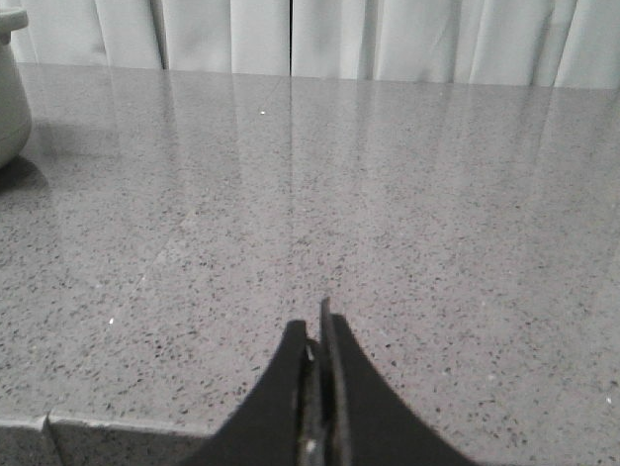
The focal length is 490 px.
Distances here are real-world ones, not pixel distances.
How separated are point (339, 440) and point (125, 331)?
0.615ft

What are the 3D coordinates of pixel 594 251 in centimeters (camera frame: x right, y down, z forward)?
(17.8, 1.2, 30.9)

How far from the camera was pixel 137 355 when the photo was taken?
0.725 feet

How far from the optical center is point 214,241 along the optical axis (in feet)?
1.011

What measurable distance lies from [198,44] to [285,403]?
0.744m

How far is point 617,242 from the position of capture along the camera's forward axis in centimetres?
31.9

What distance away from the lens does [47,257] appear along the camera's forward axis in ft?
0.946

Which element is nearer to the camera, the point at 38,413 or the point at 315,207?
the point at 38,413

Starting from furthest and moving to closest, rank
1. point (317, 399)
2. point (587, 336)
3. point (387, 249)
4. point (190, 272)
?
point (387, 249), point (190, 272), point (587, 336), point (317, 399)

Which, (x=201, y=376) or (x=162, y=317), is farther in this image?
(x=162, y=317)

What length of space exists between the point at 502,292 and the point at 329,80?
51.8 cm

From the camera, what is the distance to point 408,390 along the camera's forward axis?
0.680 feet

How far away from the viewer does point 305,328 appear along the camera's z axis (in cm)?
10.6

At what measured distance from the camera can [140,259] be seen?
0.946ft

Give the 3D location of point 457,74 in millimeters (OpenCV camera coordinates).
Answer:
(216, -232, 715)

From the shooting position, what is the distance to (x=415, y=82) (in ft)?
2.339

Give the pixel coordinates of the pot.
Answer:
(8, 85)

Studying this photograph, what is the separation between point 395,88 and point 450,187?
33.4cm
